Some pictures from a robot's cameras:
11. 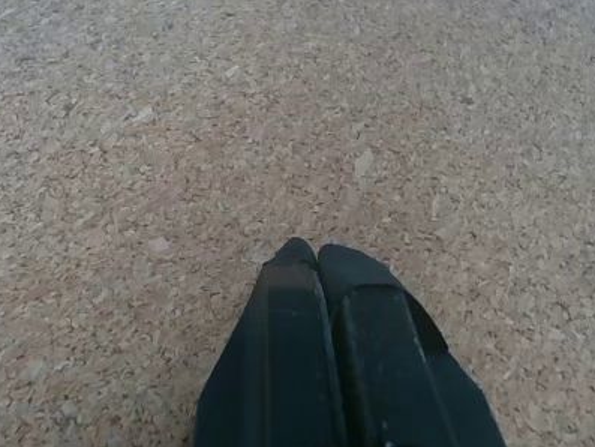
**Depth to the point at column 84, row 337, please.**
3.8 in

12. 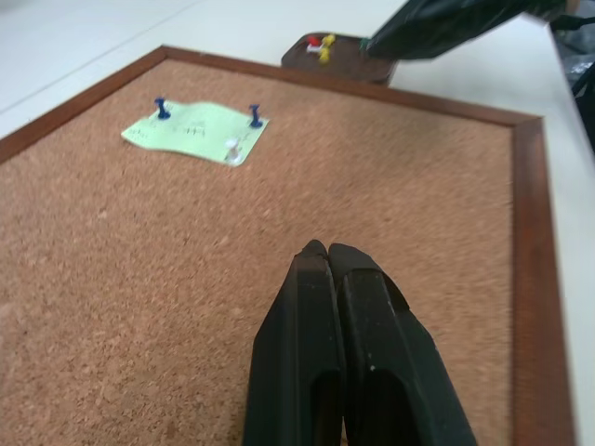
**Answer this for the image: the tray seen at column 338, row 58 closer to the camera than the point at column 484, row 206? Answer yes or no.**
No

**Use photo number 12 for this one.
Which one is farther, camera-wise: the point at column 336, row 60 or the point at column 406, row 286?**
The point at column 336, row 60

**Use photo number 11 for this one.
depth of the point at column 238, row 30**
6.0 in

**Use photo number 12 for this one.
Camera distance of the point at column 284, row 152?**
8.1 in

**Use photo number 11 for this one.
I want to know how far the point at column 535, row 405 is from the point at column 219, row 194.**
2.6 in

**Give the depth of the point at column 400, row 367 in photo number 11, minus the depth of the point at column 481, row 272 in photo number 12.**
-3.3 in

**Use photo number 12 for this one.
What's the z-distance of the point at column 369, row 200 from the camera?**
7.1 in

